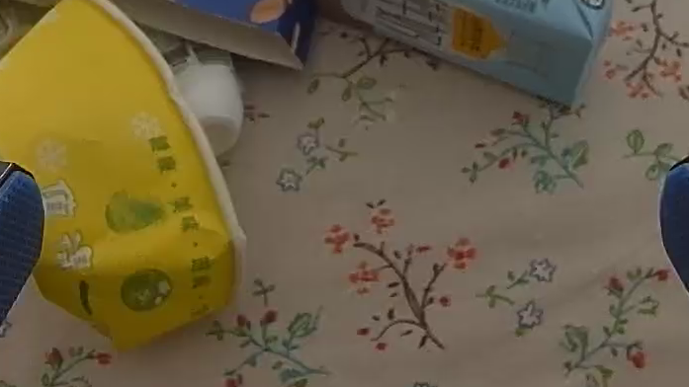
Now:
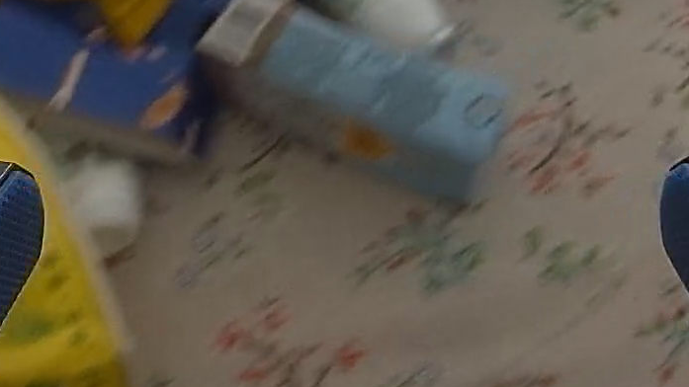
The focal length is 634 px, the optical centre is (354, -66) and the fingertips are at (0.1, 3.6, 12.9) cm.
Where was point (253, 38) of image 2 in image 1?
out of view
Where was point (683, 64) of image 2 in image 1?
out of view
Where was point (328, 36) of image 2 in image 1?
out of view
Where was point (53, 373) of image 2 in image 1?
[161, 263]
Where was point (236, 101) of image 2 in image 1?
[337, 9]
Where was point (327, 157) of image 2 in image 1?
[430, 62]
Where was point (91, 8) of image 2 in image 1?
out of view
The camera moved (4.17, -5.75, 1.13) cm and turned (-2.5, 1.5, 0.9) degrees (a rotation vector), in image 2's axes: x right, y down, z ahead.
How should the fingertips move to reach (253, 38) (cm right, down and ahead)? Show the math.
Same point in image 1: out of view, so can't triangulate
Depth ≈ 26.8 cm
Right of the camera ≈ -4.4 cm
Down from the camera ≈ 4.5 cm
From the fingertips = (right, down, depth) − fingertips = (-4.4, 4.5, 26.8) − (0.1, 3.6, 12.9) = (-4.5, 0.9, 13.9) cm
Between the fingers? no
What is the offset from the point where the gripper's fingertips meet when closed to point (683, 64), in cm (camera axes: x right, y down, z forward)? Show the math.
Same point in image 1: out of view, so can't triangulate
Depth ≈ 29.7 cm
Right of the camera ≈ 17.3 cm
Down from the camera ≈ 6.9 cm
From the fingertips = (right, down, depth) − fingertips = (17.3, 6.9, 29.7) − (0.1, 3.6, 12.9) = (17.2, 3.3, 16.8) cm
Between the fingers? no
